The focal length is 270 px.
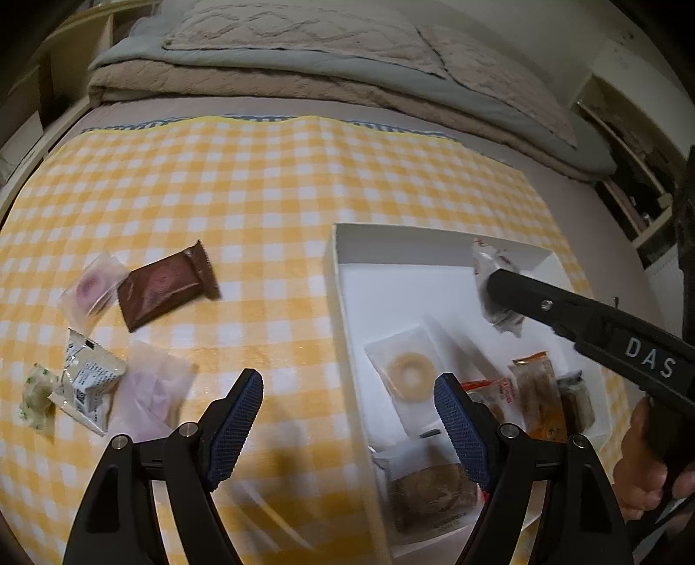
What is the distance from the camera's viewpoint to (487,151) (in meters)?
0.618

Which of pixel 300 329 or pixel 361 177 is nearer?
pixel 300 329

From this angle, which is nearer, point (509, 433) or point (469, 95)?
point (509, 433)

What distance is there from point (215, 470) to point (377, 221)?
290mm

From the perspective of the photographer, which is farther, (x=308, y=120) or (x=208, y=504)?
(x=308, y=120)

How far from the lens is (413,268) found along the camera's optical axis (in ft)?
0.926

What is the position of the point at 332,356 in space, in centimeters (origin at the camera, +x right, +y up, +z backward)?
(-1.3, -4.4, -22.1)

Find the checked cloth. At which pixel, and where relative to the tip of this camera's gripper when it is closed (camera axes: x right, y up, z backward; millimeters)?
(269, 183), offset (-92, 172, -165)

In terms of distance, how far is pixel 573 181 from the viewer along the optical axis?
81.1cm

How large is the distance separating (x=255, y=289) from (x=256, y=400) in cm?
14.0

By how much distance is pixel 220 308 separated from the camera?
214 mm

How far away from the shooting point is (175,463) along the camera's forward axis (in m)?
0.062

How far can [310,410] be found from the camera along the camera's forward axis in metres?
0.197

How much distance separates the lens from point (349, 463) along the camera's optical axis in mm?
186

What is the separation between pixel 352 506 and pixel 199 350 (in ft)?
0.553

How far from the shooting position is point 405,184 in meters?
0.356

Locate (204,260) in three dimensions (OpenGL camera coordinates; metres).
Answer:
(-0.128, 0.037, -0.222)

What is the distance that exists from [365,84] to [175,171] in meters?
0.518
